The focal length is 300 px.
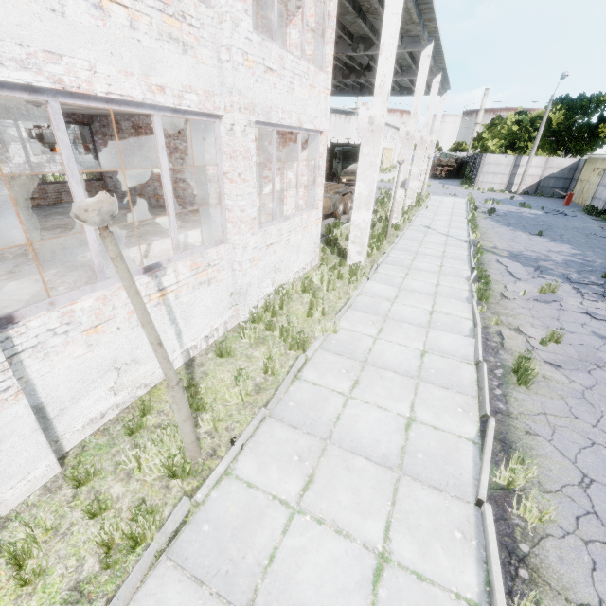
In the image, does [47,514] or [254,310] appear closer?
[47,514]

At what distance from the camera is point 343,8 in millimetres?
11164

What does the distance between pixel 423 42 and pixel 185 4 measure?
1285 centimetres

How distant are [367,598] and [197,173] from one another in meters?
12.2

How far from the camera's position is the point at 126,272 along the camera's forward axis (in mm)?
2457

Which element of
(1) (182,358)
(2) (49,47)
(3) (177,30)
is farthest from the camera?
(1) (182,358)

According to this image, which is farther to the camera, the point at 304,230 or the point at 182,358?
the point at 304,230

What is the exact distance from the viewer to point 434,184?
3881 cm

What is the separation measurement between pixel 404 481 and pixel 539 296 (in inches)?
319

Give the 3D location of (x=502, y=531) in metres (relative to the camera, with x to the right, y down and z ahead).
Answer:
(2.23, 2.55, 3.38)

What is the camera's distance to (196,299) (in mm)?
5559

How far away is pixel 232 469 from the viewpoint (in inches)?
153

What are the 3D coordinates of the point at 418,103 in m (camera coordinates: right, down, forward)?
(5.26, -9.11, 13.84)

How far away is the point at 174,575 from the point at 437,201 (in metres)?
28.3

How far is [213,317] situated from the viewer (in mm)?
6141

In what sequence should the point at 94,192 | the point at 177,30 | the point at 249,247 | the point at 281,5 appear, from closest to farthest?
the point at 177,30 → the point at 249,247 → the point at 281,5 → the point at 94,192

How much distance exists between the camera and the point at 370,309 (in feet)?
26.0

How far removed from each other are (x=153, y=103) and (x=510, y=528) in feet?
22.0

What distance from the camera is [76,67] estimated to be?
10.2ft

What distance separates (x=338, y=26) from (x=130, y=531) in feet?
54.8

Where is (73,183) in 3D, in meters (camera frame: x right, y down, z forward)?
(-2.60, -1.36, 3.43)

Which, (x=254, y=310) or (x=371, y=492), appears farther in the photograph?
(x=254, y=310)

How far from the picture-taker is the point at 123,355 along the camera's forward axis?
174 inches
